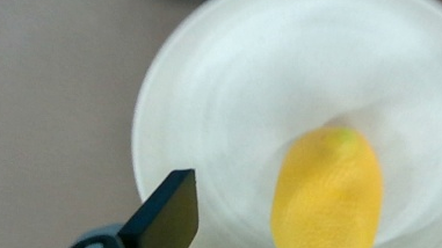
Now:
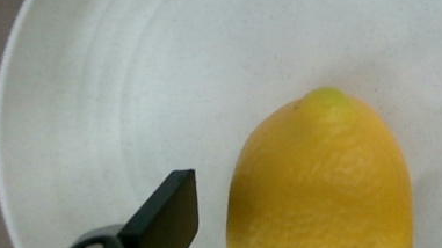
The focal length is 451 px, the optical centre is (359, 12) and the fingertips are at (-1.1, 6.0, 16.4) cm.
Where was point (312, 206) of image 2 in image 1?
[325, 197]
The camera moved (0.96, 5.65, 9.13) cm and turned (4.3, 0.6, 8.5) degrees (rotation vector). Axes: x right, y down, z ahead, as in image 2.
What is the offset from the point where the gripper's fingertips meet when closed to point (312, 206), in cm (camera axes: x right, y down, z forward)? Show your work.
In image 1: (325, 197)
Lens distortion: small
With the camera's turn undone = (325, 197) rotated by (-4.3, -0.6, -8.5) degrees = (350, 241)
Disparity in x = 350 − 312 = 38 px
Pixels from centre = 350 − 359 = -9 px
Depth = (focal length × move right − pixels from centre × move ahead) ÷ disparity = (451 × 0.96 − (-9) × 9.13) ÷ 38 = (432.96 − (-82.17)) ÷ 38 = 515.13 ÷ 38 = 13.6 cm
Right of the camera = (x − centre x) × depth ÷ focal length = (312 − 359) × 13.6 ÷ 451 = -1.4 cm
Down from the camera = (y − centre y) × depth ÷ focal length = (206 − 12) × 13.6 ÷ 451 = 5.9 cm
From the fingertips = (right, down, depth) − fingertips = (-1.4, 5.9, 13.6) − (-1.1, 6.0, 16.4) = (-0.3, -0.1, -2.8) cm
Between the fingers? maybe
